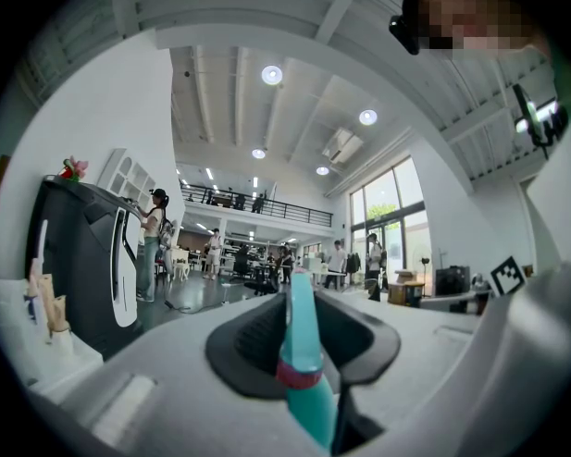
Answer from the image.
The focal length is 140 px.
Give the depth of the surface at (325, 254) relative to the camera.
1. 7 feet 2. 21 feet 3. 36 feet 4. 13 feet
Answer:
2
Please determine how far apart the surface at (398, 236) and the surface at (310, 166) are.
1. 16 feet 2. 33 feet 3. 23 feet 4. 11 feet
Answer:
1
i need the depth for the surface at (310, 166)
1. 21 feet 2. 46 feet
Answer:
1
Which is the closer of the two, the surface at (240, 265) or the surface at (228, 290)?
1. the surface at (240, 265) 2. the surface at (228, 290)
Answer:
2
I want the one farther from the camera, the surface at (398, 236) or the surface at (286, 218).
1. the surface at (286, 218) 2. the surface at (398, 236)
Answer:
1
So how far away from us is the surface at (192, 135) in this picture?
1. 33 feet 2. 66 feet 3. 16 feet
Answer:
3
